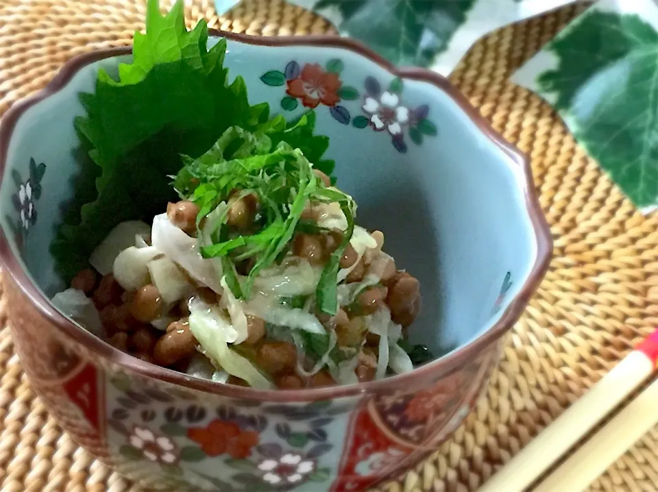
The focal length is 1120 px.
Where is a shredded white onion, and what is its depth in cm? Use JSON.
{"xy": [220, 347], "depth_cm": 22.2}
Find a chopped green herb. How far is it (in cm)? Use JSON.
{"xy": [274, 198], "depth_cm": 23.5}
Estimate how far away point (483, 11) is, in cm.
35.1
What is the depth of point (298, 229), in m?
0.234
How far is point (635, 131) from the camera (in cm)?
33.4
